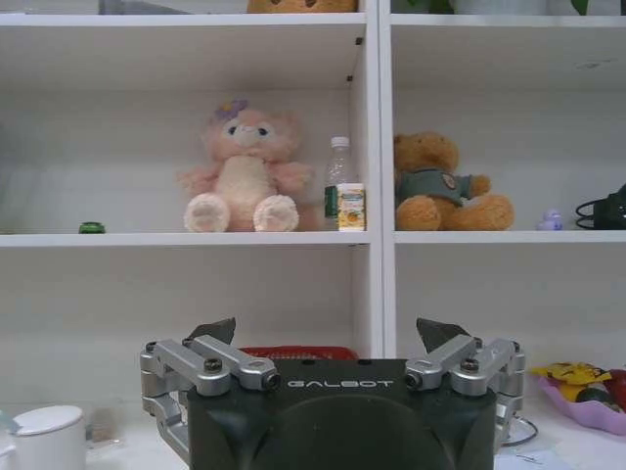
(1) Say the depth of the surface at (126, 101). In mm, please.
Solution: 827 mm.
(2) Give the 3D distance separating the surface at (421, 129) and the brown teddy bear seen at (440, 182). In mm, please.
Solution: 191 mm.
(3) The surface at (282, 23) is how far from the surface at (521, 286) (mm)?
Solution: 708 mm.
